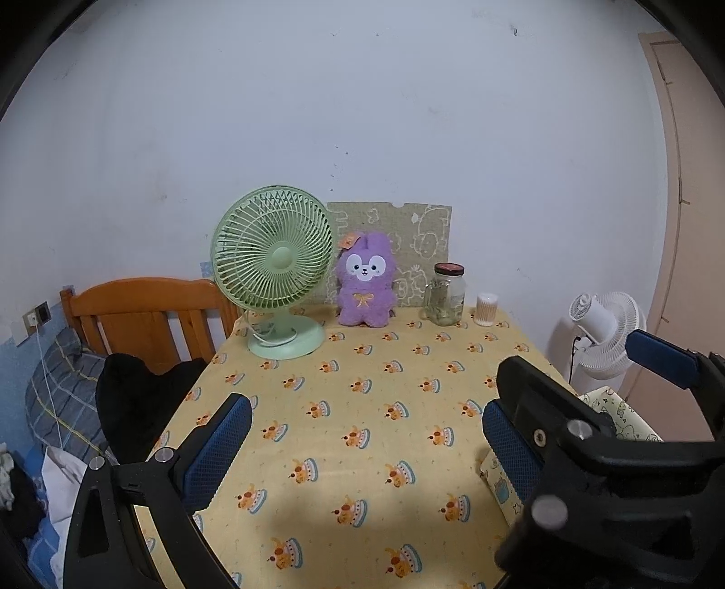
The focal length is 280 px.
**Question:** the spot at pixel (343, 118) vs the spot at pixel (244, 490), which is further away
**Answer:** the spot at pixel (343, 118)

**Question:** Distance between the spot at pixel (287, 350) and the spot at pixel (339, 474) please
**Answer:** 29.3 centimeters

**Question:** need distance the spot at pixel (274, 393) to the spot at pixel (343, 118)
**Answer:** 62.2 centimeters

